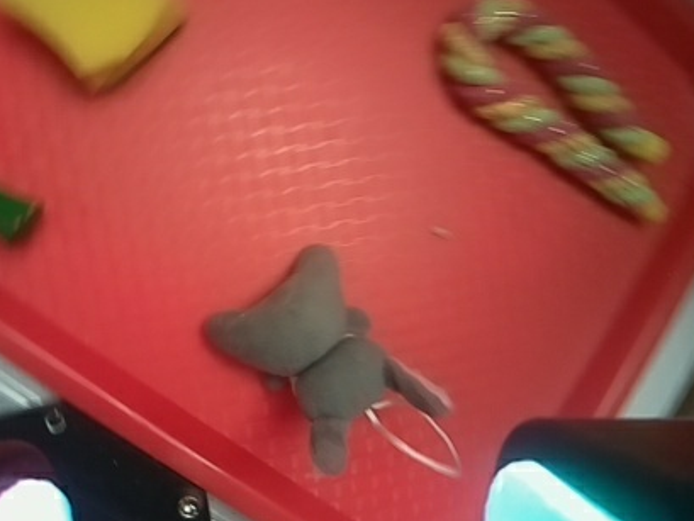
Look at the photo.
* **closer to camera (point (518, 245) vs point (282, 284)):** point (282, 284)
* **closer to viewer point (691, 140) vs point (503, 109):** point (503, 109)
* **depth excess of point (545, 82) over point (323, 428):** 7 centimeters
